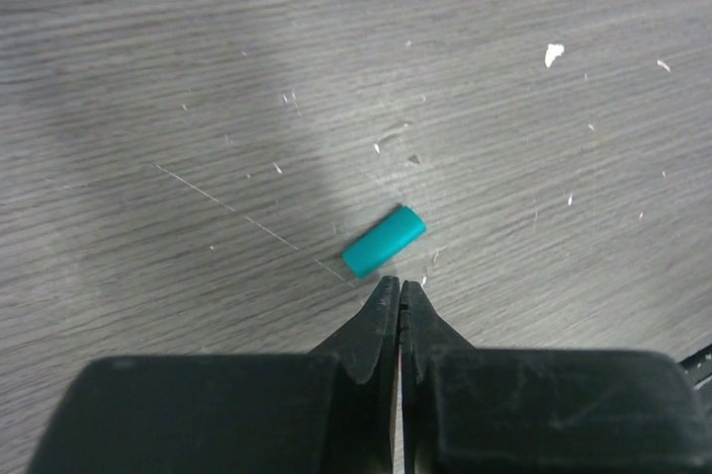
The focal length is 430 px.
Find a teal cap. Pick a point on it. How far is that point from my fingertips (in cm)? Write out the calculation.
Where the fingertips would meet: at (398, 291), depth ~ 14.9 cm
Teal cap: at (383, 242), depth ~ 15.4 cm
Ahead = object depth - fingertip depth = 15.4 - 14.9 = 0.5 cm
Right of the fingertips ~ -0.5 cm
Down from the fingertips ~ -1.7 cm
Distance = sqrt(ahead**2 + right**2 + down**2) = sqrt(0.5**2 + (-0.5)**2 + (-1.7)**2) = 1.8 cm
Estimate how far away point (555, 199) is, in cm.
18.9
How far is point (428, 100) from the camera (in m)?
0.154
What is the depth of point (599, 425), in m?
0.031
